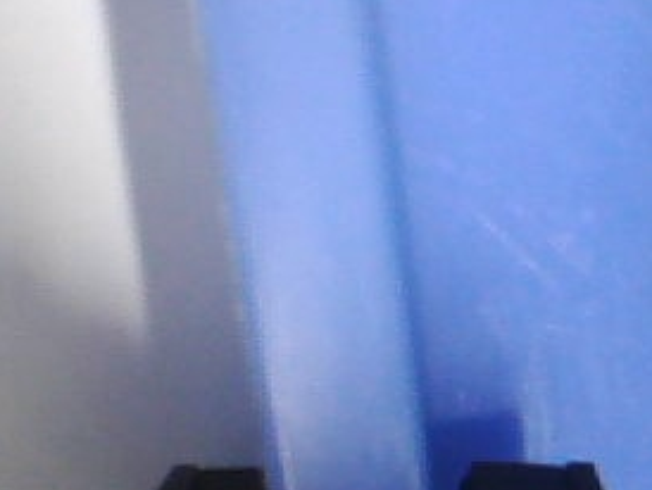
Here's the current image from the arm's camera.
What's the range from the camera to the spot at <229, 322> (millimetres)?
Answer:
It's roughly 126 millimetres from the lens.
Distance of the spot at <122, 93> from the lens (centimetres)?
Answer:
12.4 centimetres or so.
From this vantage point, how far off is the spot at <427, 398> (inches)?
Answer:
4.9 inches or so.
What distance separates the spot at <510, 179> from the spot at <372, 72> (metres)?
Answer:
About 0.023 metres, straight-line.
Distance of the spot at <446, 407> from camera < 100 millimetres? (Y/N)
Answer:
N
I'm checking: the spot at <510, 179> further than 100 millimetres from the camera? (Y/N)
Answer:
Y
